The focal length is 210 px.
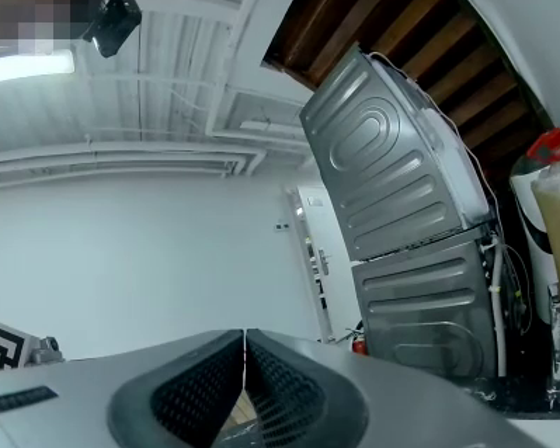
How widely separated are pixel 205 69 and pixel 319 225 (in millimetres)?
2147

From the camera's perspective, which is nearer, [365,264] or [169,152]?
[365,264]

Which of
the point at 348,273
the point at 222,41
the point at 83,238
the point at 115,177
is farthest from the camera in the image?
the point at 348,273

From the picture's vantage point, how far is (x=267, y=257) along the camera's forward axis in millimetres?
2407

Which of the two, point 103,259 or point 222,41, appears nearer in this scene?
point 222,41

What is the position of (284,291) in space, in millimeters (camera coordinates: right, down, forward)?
(58, 773, 2369)

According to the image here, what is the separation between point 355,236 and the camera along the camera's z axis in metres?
0.889

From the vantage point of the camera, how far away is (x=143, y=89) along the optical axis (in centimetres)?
140.8

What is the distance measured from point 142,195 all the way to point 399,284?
2.359 m

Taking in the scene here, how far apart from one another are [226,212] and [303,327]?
1.621m

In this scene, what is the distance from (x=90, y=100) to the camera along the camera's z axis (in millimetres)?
1244

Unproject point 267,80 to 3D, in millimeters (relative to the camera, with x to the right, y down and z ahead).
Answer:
(-72, -1165, 1534)

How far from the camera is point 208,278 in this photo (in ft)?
6.688

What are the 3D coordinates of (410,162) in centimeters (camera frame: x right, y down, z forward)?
(45.0, -20.9, 67.1)

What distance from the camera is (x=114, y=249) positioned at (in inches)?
66.72

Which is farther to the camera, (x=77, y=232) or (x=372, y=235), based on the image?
(x=77, y=232)

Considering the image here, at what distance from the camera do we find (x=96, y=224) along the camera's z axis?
1673 mm

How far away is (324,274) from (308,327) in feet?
2.189

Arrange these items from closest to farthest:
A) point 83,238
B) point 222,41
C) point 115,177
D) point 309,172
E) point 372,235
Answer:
point 372,235, point 222,41, point 83,238, point 115,177, point 309,172

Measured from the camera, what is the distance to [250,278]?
7.343ft

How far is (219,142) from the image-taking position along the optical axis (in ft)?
6.857

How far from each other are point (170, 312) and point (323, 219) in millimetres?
2147

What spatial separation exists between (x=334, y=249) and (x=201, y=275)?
1.699 meters
